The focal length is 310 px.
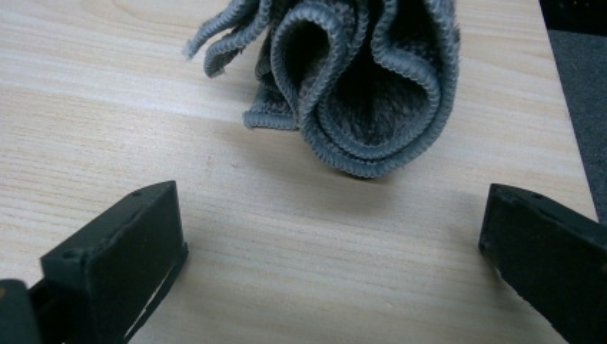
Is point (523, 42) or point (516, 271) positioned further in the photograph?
point (523, 42)

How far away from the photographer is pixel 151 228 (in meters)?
0.065

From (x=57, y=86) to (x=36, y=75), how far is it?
1.3cm

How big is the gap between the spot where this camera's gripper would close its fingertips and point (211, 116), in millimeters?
53

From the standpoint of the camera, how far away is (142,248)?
0.204ft

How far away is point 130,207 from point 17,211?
0.228 ft

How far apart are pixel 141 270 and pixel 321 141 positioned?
0.184ft

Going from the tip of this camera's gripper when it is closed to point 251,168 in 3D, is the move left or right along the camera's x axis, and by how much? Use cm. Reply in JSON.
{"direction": "left", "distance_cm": 2.7}

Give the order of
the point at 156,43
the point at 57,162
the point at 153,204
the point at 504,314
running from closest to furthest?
the point at 153,204, the point at 504,314, the point at 57,162, the point at 156,43

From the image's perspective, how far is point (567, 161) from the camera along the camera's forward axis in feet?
0.372

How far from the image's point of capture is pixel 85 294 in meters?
0.049

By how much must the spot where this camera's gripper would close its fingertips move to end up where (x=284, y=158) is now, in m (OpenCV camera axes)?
(-0.016, -0.011, 0.000)

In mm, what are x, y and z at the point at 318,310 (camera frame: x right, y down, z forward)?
(4, 40, 89)

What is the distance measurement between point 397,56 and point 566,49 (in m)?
1.371

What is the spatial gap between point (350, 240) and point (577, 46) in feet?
4.649

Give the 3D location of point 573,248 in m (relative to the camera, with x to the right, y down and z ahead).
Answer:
(0.054, 0.015, 0.062)

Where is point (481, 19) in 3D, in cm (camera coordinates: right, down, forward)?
(8.7, -7.4, 15.0)

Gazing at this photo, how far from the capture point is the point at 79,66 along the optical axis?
0.434 feet

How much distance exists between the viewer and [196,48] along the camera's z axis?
97mm

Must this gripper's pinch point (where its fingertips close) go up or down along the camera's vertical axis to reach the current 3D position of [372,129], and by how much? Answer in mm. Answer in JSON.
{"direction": "up", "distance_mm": 20}

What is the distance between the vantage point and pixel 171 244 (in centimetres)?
7.3

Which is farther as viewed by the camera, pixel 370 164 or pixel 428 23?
pixel 370 164

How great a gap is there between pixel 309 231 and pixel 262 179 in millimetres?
24

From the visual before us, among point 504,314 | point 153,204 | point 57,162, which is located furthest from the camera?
point 57,162

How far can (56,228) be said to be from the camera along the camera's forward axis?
0.099 metres

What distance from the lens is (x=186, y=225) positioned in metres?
0.100

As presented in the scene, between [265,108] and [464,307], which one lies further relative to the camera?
[265,108]
